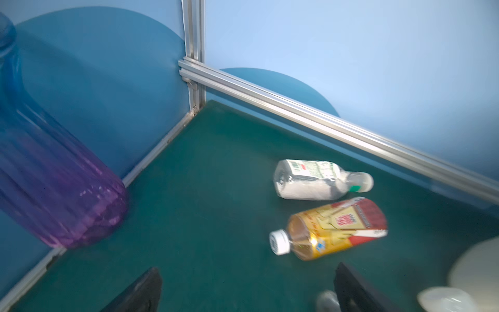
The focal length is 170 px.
If the photo were a map with north at the top, would the yellow-and-red bottle at (337, 229) be north of the white-labelled bottle at (310, 179)? Return JSON. Answer: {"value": "no"}
In pixel coordinates with the origin at the top-left and y increasing downward, which has the smaller y value: the white-labelled bottle at (310, 179) or the yellow-and-red bottle at (337, 229)? Return JSON. Answer: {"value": "the white-labelled bottle"}
Suppose the left side of the image were blacked out. Would the yellow-and-red bottle at (337, 229) be hidden? Return JSON. Answer: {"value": "no"}
